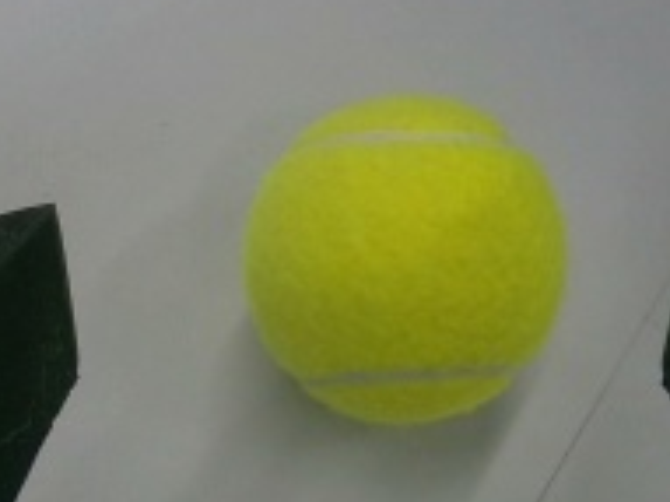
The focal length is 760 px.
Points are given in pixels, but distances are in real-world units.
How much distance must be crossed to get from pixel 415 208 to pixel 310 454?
69 millimetres

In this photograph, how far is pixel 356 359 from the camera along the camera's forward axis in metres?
0.138

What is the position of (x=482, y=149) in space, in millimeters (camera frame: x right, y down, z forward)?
(27, -18, 140)

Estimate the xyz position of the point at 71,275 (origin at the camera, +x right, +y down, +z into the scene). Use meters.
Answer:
(-0.064, 0.006, 0.183)

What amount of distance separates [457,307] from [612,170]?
0.395ft

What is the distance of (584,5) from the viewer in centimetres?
26.6

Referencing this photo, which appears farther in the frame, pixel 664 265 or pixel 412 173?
pixel 664 265

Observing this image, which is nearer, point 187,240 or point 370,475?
point 370,475

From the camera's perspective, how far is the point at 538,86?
0.242 m

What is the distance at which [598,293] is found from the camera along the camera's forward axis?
20.7cm

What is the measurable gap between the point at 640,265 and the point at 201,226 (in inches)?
4.77

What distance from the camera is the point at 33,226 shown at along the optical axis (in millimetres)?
93

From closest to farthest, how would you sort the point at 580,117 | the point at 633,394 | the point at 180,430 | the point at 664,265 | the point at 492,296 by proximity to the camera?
the point at 492,296 < the point at 180,430 < the point at 633,394 < the point at 664,265 < the point at 580,117

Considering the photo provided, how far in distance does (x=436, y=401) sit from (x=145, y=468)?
0.066 m

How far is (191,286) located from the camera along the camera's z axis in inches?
7.36

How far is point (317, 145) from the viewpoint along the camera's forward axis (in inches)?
5.74

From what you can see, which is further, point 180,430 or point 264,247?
point 180,430

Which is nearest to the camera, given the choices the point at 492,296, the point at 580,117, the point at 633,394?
the point at 492,296

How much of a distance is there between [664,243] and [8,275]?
18.8 centimetres

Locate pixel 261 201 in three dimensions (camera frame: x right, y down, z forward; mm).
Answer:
(-15, -9, 151)

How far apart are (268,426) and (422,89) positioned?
11.4cm

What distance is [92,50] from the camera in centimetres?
21.9

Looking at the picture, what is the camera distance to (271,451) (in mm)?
169
